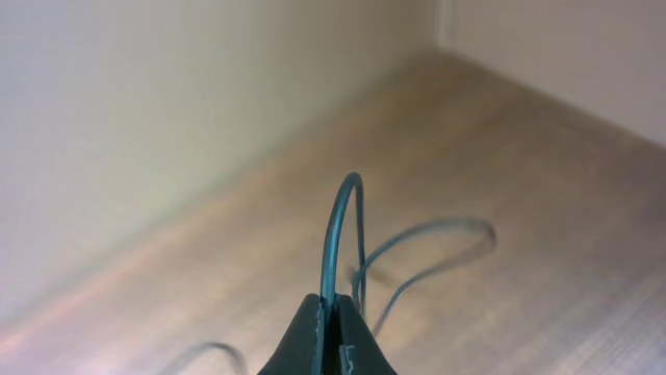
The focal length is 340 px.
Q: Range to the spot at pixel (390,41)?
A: 63.6 cm or so.
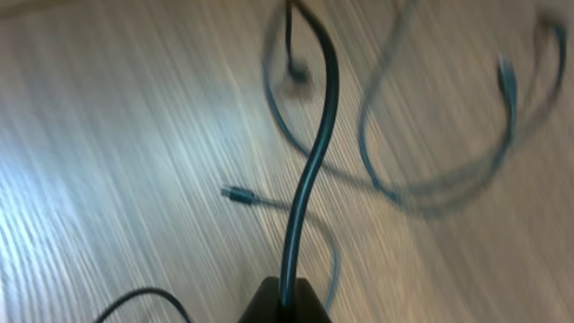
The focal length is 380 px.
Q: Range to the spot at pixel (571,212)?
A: 30.3 cm or so.
